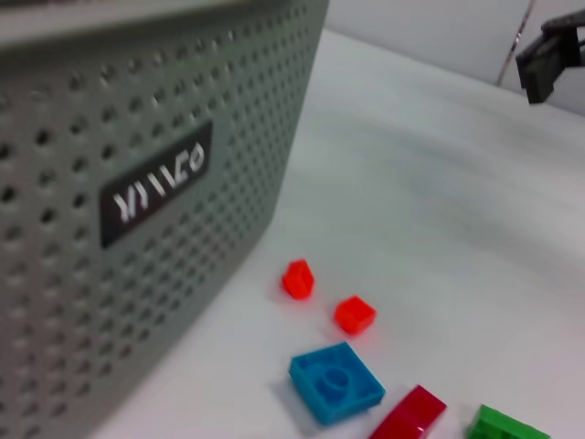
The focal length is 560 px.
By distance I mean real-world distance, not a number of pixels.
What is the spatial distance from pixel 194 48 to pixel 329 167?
0.958ft

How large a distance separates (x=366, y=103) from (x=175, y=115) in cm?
45.2

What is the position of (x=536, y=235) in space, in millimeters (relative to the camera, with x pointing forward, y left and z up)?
(427, -189, -9)

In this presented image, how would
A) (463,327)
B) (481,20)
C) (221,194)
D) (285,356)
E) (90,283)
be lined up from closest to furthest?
(90,283)
(221,194)
(285,356)
(463,327)
(481,20)

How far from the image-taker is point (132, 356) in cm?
20.7

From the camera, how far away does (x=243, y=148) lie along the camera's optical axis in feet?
0.76

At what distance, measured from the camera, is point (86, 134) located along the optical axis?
0.444 ft

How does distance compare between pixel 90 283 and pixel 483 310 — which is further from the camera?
pixel 483 310

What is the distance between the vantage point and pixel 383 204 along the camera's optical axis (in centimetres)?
41.6

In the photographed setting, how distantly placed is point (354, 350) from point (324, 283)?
5.1 cm

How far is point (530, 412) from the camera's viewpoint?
27.3 cm

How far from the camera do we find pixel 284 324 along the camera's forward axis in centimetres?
28.7

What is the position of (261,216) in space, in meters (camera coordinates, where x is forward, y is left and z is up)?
(0.307, 0.014, 0.004)

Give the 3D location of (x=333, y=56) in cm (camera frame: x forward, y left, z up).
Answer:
(71.9, -6.0, 21.5)

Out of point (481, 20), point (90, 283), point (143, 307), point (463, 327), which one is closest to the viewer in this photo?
point (90, 283)

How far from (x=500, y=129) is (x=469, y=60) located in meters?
0.20

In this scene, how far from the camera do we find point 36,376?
15.6 cm

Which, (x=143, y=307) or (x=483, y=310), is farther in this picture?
(x=483, y=310)

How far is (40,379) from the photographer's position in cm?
15.8

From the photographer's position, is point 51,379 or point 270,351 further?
point 270,351

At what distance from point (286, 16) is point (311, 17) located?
0.04 metres

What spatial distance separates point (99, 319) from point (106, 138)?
0.203 ft

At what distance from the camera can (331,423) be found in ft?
0.78
